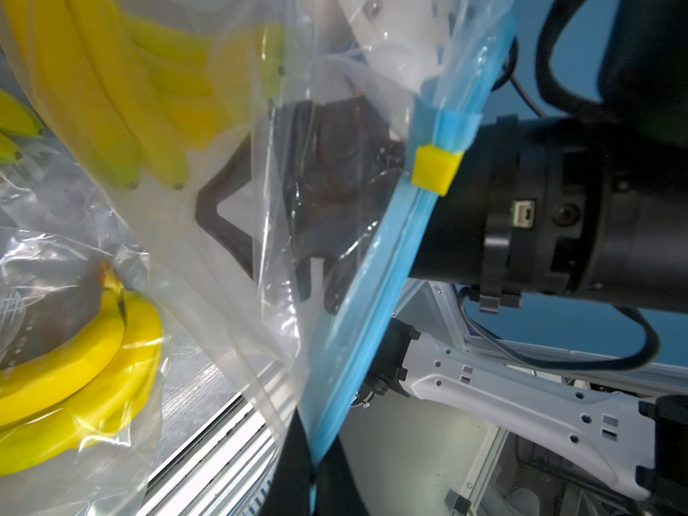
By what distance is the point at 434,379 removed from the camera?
332 millimetres

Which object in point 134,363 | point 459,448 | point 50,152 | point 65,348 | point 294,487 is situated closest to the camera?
point 294,487

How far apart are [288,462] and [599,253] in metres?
0.100

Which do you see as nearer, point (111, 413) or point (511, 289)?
point (511, 289)

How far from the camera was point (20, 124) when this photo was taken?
0.735 feet

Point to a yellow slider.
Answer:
(435, 172)

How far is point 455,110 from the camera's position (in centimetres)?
7.9

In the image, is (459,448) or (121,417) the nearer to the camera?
(121,417)

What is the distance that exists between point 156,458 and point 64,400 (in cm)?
15.1

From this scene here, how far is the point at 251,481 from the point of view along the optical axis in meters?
0.380

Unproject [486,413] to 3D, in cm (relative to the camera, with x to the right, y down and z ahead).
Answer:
(13.9, 14.4, 30.6)

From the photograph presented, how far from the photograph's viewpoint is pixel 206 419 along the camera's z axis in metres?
0.347

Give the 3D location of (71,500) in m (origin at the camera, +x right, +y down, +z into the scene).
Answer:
(-0.224, 0.187, 0.218)

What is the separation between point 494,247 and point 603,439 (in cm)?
26.2

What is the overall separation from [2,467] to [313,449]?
267 millimetres

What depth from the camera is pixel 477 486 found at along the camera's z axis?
28.25 inches

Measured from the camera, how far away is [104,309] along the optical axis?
0.801ft

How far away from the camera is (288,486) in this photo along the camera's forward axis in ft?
0.204

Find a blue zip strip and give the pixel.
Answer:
[379,268]
